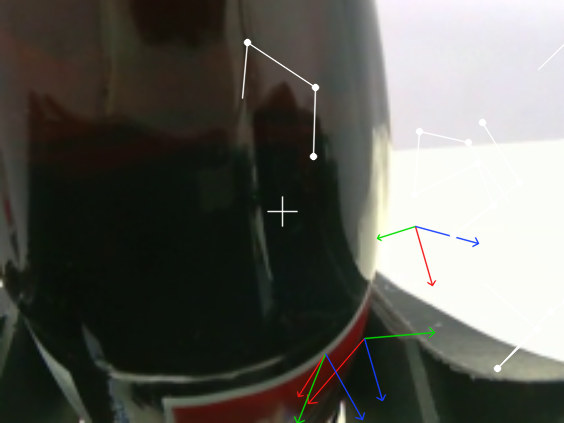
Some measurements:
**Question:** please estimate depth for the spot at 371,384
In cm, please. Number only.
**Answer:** 10.1

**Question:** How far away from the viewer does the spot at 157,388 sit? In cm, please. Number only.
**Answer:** 7.3

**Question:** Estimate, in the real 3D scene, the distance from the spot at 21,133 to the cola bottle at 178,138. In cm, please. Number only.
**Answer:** 1.9

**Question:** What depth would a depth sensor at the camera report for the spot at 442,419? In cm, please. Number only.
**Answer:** 6.6

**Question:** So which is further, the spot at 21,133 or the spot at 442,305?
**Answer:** spot at 442,305

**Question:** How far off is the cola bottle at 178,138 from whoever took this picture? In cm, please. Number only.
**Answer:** 5.8

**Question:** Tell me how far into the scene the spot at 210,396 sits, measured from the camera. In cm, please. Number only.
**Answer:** 7.5

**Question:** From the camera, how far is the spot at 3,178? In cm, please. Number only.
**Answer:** 6.3

